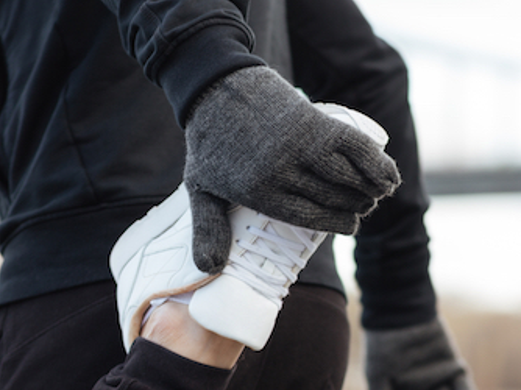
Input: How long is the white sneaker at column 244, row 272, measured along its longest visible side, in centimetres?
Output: Around 28.2cm.
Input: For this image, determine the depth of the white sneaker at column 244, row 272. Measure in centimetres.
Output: Around 138.5cm.
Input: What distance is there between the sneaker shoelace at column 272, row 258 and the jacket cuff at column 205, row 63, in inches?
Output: Around 7.1in.
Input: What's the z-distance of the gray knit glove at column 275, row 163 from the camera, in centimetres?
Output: Around 131.3cm.
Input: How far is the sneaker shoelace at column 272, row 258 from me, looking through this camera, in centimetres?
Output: Around 139.8cm.
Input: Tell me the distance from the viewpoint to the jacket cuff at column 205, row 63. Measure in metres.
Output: Around 1.348m.
